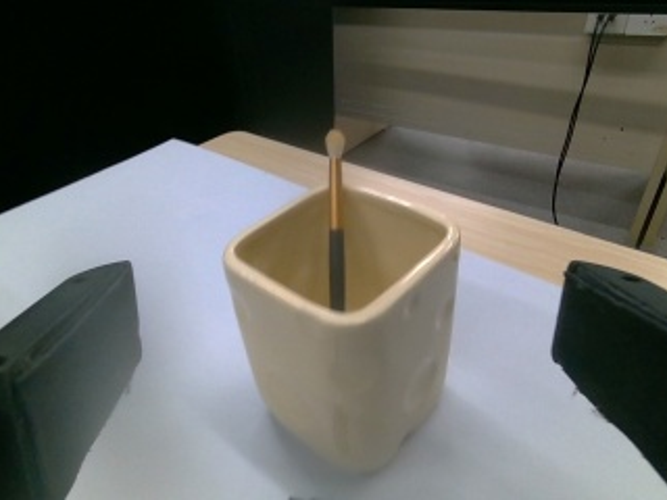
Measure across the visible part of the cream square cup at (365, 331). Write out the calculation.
True size ~ 9.5 cm
Endpoints: (239, 319), (448, 339)
Apparent size = sqrt((448 - 239)**2 + (339 - 319)**2) = 210 px
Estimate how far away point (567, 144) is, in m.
1.221
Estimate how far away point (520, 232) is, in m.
0.397
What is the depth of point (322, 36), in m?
1.222
